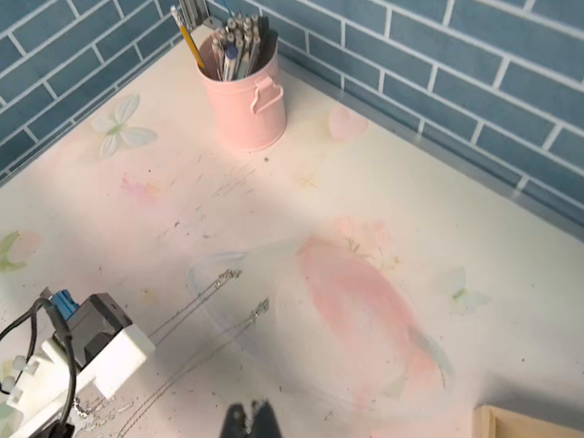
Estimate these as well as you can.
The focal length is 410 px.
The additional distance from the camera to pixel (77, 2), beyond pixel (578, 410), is 0.148 metres.
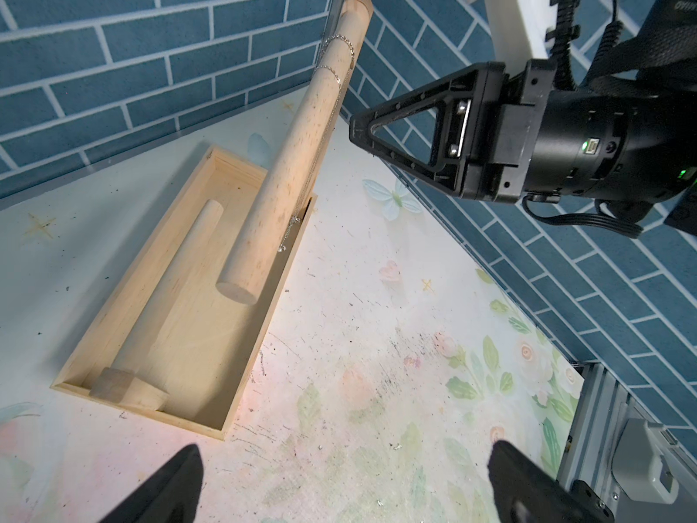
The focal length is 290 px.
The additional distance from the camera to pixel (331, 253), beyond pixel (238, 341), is 0.099 metres.
